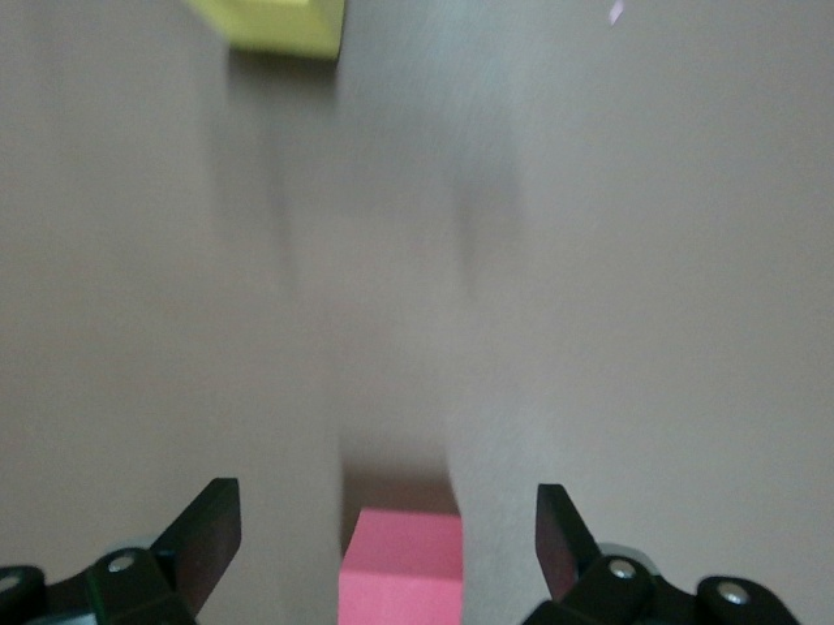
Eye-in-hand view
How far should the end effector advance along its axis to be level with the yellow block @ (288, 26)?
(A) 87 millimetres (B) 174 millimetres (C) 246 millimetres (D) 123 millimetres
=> (A)
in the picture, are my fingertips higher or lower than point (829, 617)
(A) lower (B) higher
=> (B)
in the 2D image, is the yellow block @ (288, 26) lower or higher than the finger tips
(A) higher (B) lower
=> (A)
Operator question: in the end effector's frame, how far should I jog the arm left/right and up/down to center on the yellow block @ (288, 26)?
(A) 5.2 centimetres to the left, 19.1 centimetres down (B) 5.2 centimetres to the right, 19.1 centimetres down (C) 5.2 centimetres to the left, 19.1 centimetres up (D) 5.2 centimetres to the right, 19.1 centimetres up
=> (C)
